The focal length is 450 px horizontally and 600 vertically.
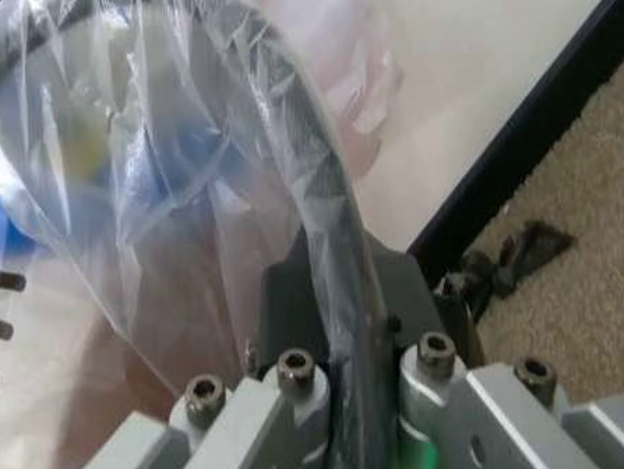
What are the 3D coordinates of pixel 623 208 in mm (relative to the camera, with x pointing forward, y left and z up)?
(376, -246, 15)

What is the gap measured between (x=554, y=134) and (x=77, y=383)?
0.42m

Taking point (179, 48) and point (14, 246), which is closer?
point (179, 48)

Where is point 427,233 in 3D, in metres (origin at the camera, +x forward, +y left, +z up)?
(0.466, -0.115, 0.000)

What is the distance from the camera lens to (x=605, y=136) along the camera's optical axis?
1.336 feet

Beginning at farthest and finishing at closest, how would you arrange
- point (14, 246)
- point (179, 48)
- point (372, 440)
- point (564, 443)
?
point (14, 246)
point (179, 48)
point (372, 440)
point (564, 443)

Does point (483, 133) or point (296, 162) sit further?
point (483, 133)

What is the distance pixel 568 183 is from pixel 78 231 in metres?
0.41

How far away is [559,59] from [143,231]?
1.152 ft

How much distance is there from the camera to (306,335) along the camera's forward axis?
0.10 m

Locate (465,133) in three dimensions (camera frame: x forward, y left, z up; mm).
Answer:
(406, -132, 66)

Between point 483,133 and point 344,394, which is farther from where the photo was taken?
point 483,133

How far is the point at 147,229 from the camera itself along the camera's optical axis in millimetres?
169

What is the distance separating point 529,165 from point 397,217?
0.13 metres

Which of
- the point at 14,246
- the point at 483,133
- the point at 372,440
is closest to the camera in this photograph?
the point at 372,440

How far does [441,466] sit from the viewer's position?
0.307 feet

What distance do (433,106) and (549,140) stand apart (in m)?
0.13

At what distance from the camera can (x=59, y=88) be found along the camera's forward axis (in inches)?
5.89

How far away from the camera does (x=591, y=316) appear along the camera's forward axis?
0.37m

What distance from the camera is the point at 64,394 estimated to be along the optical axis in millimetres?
198

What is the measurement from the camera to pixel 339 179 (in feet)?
0.35

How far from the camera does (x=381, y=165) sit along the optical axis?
1.374ft
